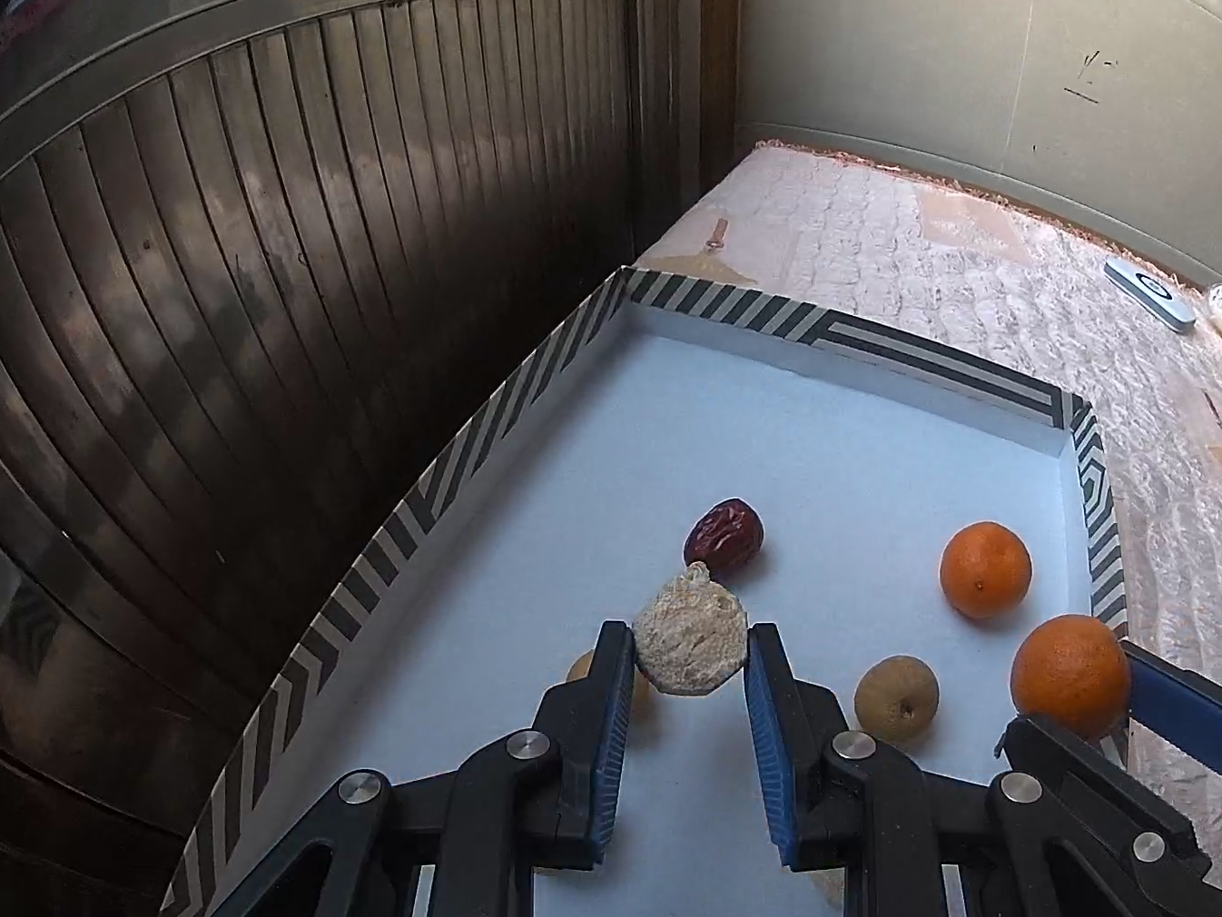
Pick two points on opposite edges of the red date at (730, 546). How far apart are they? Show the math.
Physical span ≈ 2.0 cm
Edges: (702, 518), (747, 563)
Span in pixels = √((747 − 702)² + (563 − 518)²) = 64 px
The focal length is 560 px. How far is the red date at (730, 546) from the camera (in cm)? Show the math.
Distance = focal length × physical span / span in pixels = 560 × 2.0 / 64 = 17.5 cm
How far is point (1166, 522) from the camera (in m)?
0.198
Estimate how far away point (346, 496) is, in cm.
28.3
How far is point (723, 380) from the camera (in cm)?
24.0
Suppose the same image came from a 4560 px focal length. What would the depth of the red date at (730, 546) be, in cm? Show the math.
Distance = focal length × physical span / span in pixels = 4560 × 2.0 / 64 = 142.5 cm
